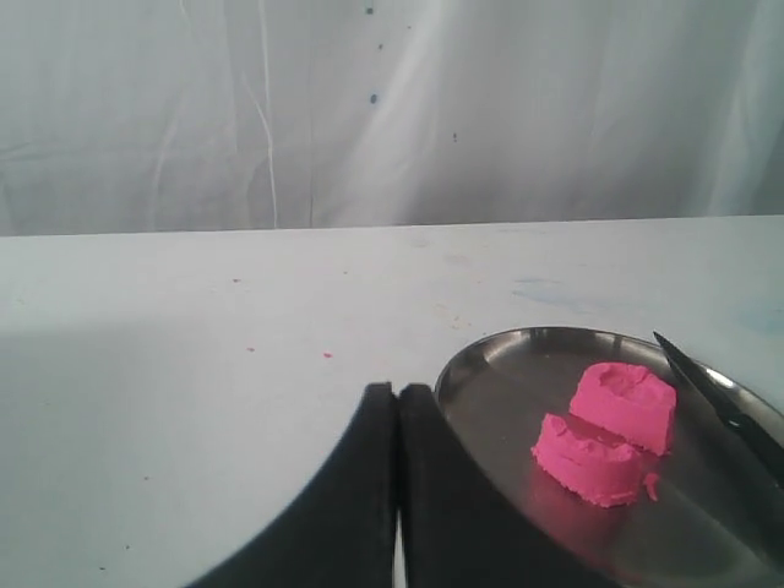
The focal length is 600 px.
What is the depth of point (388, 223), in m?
0.825
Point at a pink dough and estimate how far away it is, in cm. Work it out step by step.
Position in the image: (619, 397)
Edges: (615, 432), (647, 369)
Apparent size = √((647 − 615)² + (432 − 369)²) = 71 px
Actual size ≈ 5.2 cm
Depth = focal length × actual size ÷ apparent size = 600 × 5.2 ÷ 71 = 43.9 cm
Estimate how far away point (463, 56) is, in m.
0.751
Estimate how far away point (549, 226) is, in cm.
81.2
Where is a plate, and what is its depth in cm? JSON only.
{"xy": [712, 532], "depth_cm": 34.9}
